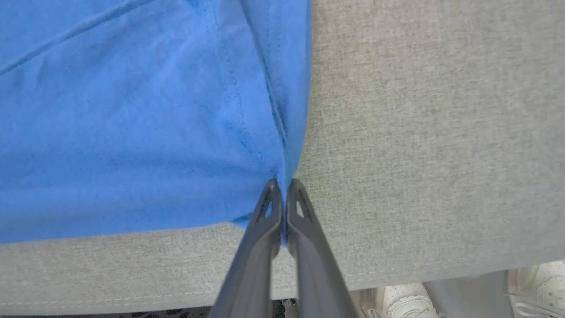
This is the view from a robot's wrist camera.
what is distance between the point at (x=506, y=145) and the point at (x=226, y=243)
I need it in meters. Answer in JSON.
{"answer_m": 0.146}

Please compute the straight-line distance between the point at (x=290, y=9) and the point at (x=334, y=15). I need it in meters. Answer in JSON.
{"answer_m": 0.021}

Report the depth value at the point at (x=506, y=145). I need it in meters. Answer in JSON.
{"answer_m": 0.113}

